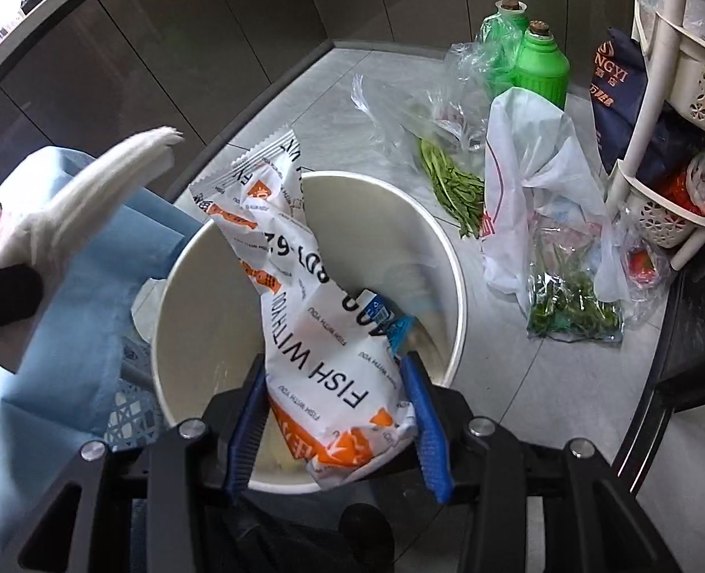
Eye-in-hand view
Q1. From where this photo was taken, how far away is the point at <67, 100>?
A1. Maybe 0.574 metres.

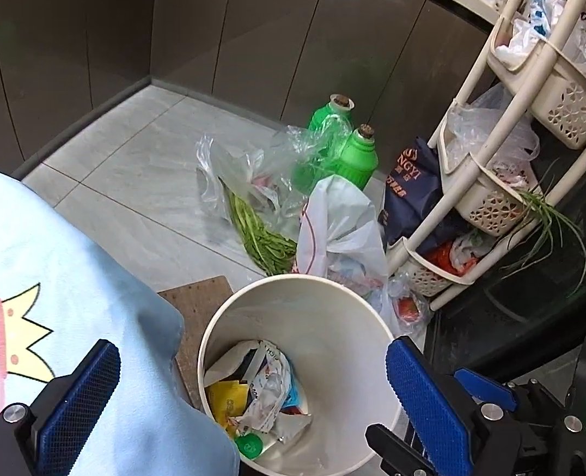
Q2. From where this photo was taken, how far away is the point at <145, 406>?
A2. Maybe 0.140 metres.

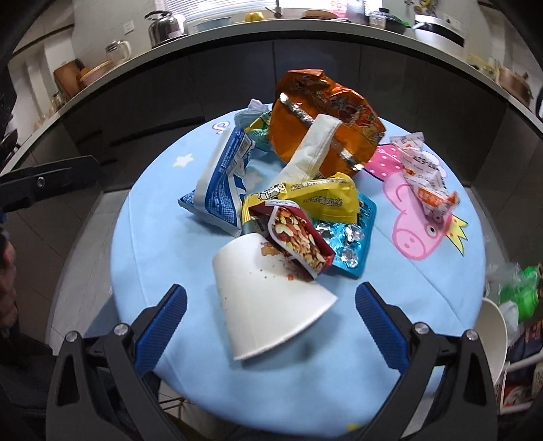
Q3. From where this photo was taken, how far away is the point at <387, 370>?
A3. Maybe 0.122 metres.

